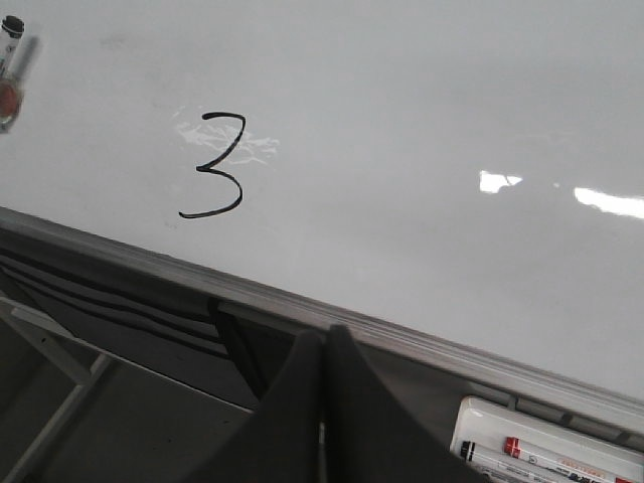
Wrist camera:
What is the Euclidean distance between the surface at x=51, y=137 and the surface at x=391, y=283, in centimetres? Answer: 31.2 cm
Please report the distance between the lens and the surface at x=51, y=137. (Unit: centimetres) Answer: 41.8 cm
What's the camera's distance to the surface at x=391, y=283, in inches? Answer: 12.5 in
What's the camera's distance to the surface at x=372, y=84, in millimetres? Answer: 295 mm
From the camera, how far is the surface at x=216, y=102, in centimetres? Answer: 34.6 cm
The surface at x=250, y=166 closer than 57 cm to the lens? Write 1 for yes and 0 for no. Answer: 1
